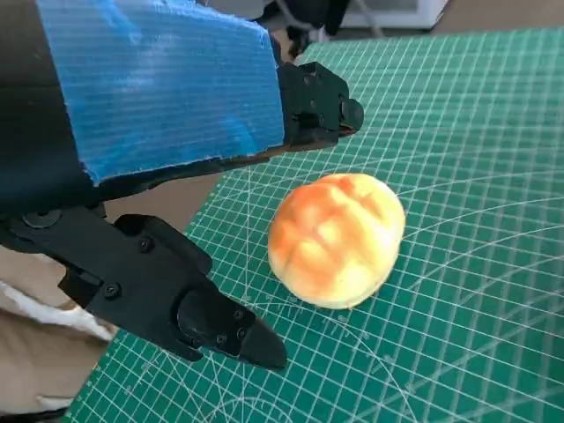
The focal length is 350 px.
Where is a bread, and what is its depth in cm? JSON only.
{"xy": [335, 240], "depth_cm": 16.7}
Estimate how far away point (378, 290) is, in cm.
19.1
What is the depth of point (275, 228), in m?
0.189
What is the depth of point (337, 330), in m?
0.187
